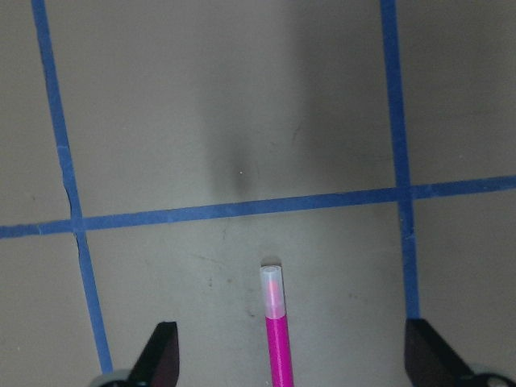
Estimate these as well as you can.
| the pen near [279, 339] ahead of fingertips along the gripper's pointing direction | 5 inches |
